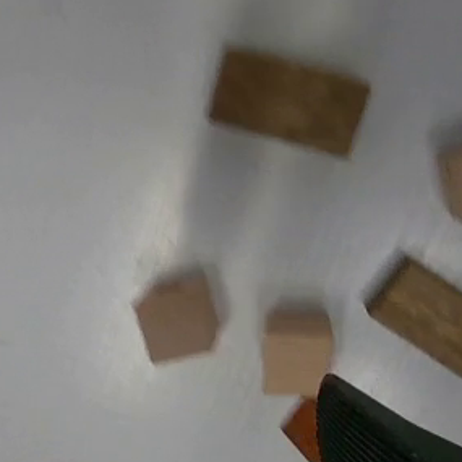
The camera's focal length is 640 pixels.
Query: How long is the brown wood block at 265,94, as best you can tell, in cm? No need to be exact. Digits only.
Result: 6
Query: How wide is the brown wood block at 265,94 from the gripper's point of view, in cm? No need to be exact. Digits only.
Result: 3
Query: Compute the depth of the plain cube at 175,312 in camera coordinates. In cm, please. No need to be exact. Digits only.
Result: 28
Query: Depth estimate for the brown wood block at 265,94, please. In cm, please. No need to be exact. Digits only.
Result: 25
Query: Next, the distance between the plain cube at 175,312 and the brown wood block at 265,94. In cm, please. No need to be exact. Digits only.
Result: 10
